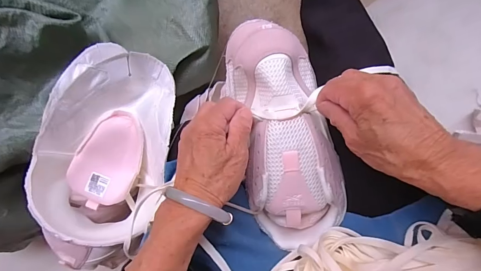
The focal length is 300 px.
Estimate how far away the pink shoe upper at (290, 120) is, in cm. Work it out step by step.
Endpoints: (252, 20), (309, 244)
True size ≈ 24.9 cm
Apparent size = √((309 - 252)² + (244 - 20)²) = 231 px
Depth = focal length × true size / apparent size = 300 × 24.9 / 231 = 32.3 cm
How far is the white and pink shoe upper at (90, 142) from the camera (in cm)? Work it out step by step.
Endpoints: (133, 51), (68, 266)
True size ≈ 27.6 cm
Apparent size = √((133 - 68)² + (266 - 51)²) = 225 px
Depth = focal length × true size / apparent size = 300 × 27.6 / 225 = 36.8 cm
